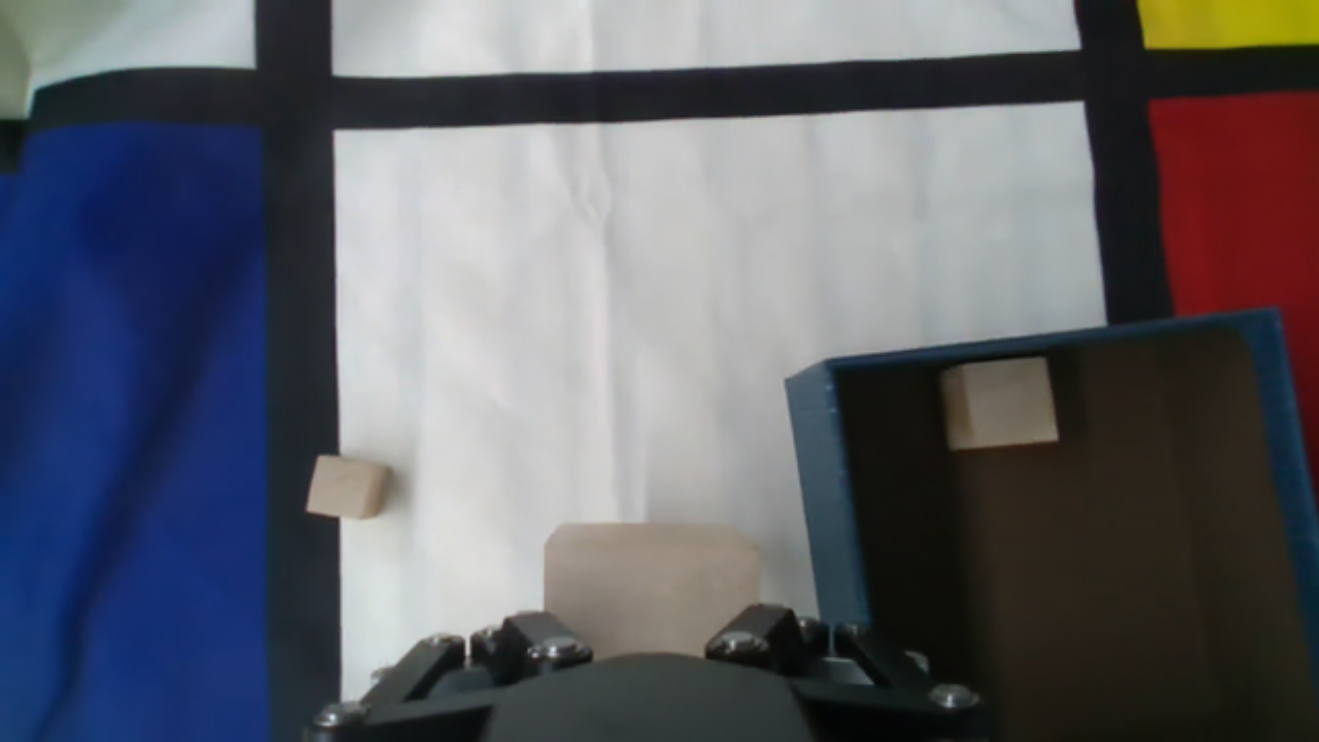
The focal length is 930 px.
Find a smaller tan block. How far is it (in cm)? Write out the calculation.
Pixel: (345, 495)
Edge pixels: (311, 482), (382, 494)
Span in the image = sqrt((382 - 311)^2 + (494 - 482)^2) = 72 px
True span: about 2.4 cm
Depth = focal length * true span / span in the image = 930 * 2.4 / 72 = 31.0 cm
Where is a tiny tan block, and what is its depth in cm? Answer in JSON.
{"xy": [996, 390], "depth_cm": 32.6}
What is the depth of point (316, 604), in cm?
33.8
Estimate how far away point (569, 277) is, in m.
0.355
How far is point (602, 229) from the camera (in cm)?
35.8
